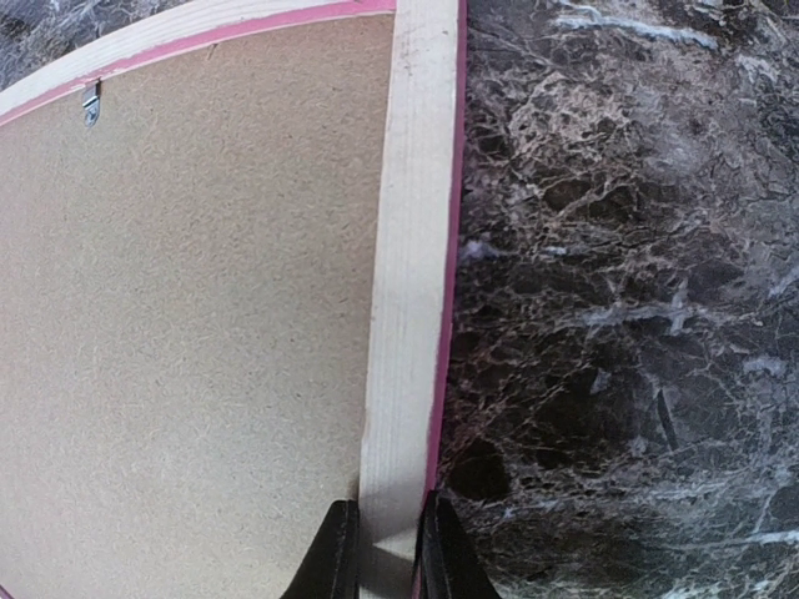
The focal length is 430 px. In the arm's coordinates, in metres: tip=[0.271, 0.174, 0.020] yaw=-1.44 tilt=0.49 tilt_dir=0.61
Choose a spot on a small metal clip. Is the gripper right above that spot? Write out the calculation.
Small metal clip: pixel (93, 92)
Where the gripper would land: (400, 496)
Offset right in the image ≈ -0.109 m
Offset up in the image ≈ 0.127 m
Image right, in the arm's axes = (cos(yaw), sin(yaw)) = (cos(-1.44), sin(-1.44)) = (0.130, -0.991)
Image up, in the arm's axes = (-sin(yaw), cos(yaw)) = (0.991, 0.130)
Move = offset right × image right + offset up × image up = -0.109 × (0.130, -0.991) + 0.127 × (0.991, 0.130) = (0.112, 0.125) m
Goal = tip + move = (0.271, 0.174) + (0.112, 0.125) = (0.383, 0.299) m
Distance to move = √(0.112² + 0.125²) = 0.168 m
Lined up (within 0.02 m)? 0.168 ≥ 0.02, so no
